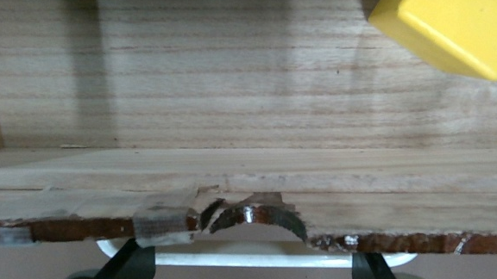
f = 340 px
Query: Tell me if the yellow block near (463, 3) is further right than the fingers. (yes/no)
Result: Yes
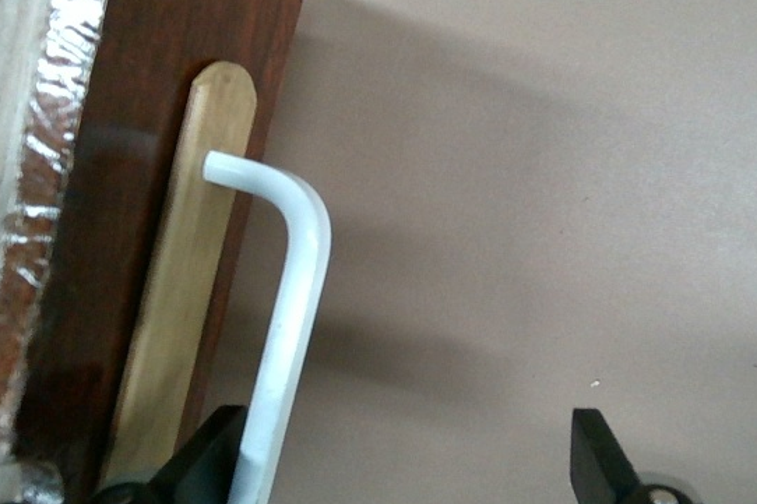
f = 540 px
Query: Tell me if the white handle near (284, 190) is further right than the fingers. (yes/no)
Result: No
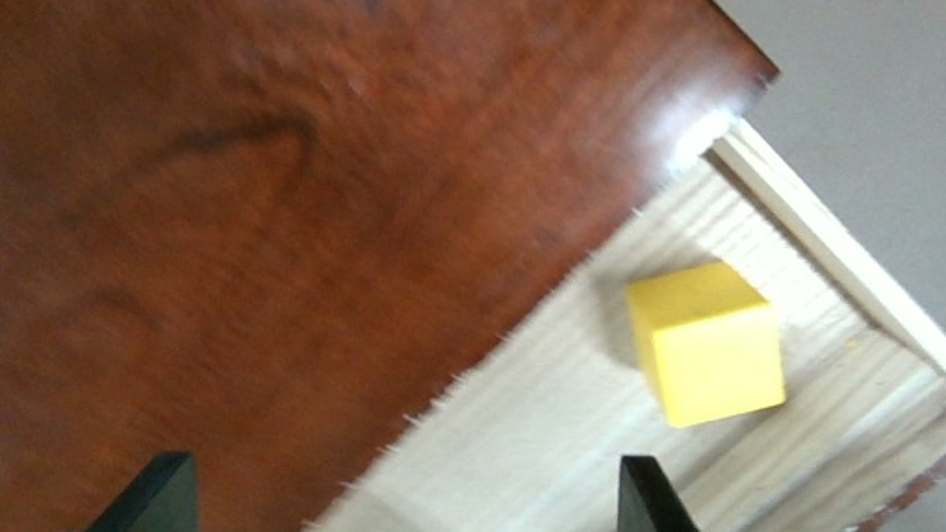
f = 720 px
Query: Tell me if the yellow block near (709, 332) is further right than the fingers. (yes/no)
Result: Yes
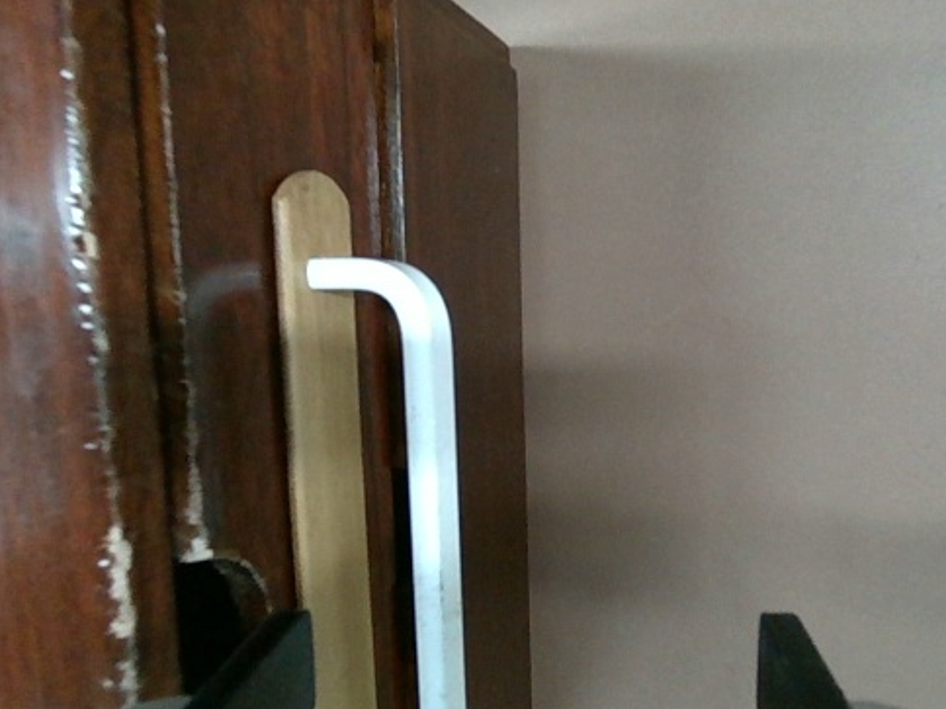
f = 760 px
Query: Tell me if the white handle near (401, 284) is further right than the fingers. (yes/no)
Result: No
